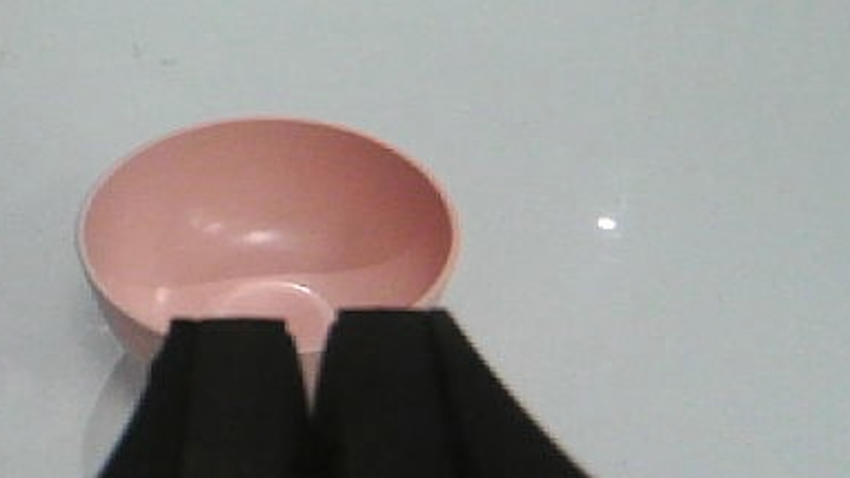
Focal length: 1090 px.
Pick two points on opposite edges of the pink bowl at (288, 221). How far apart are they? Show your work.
True size ≈ 13.2 cm
Edges: (78, 237), (457, 242)
Apparent size = √((457 - 78)² + (242 - 237)²) = 379 px
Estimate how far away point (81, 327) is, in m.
0.42
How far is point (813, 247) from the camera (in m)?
0.47
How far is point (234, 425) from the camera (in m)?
0.09
